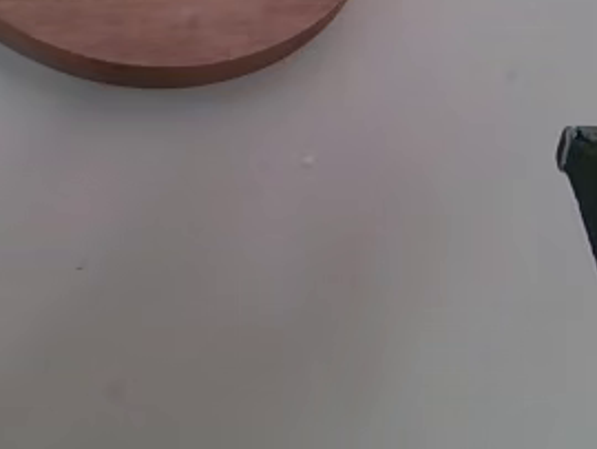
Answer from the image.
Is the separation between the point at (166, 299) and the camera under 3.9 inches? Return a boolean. false
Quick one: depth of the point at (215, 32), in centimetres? 18.9 centimetres
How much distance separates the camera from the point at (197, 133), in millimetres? 187 millimetres
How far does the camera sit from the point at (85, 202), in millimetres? 174 millimetres
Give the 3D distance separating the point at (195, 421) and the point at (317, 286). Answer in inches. 1.4 inches
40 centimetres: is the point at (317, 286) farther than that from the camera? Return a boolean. false
